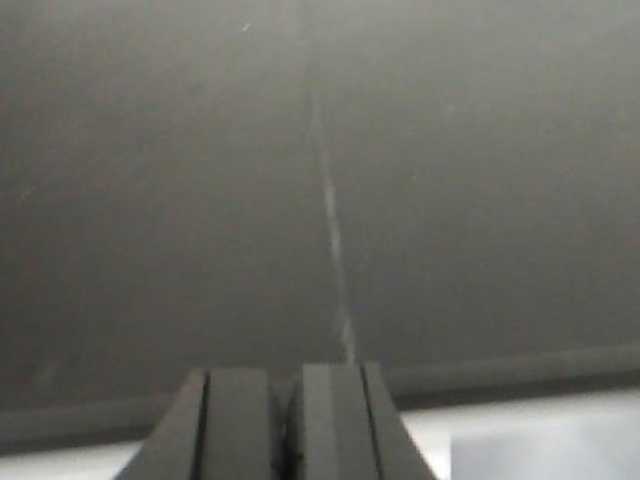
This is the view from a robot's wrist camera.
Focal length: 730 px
The spot at (214,155) is further than the spot at (520,217) by how much?
(1) 40 mm
(2) 81 mm
(3) 57 mm
(4) 116 mm
2

The spot at (406,183) is further than the spot at (606,363) by how much?
(1) 106 mm
(2) 71 mm
1

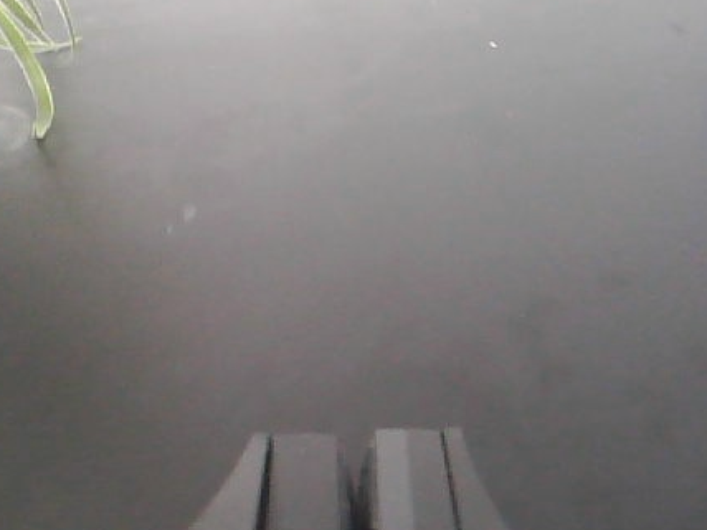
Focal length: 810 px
The spot at (384,175) is further than the spot at (88,479) by how much?
(1) 250 mm
(2) 158 mm
2

The spot at (142,228) is further than the spot at (612,266) by how much?
(1) 42 mm
(2) 85 mm
2

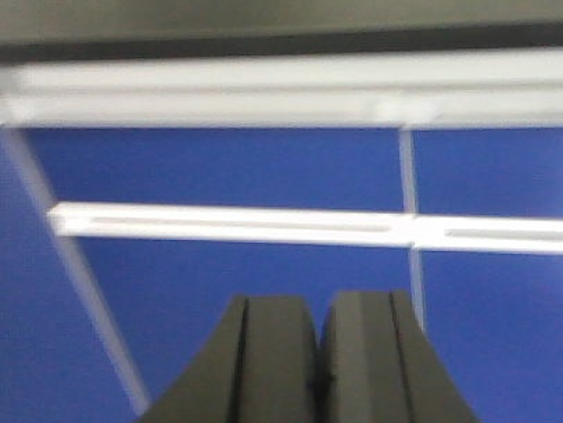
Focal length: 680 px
The spot at (20,67) is further than the spot at (255,386) by how much?
(1) 547 mm
(2) 966 mm
1

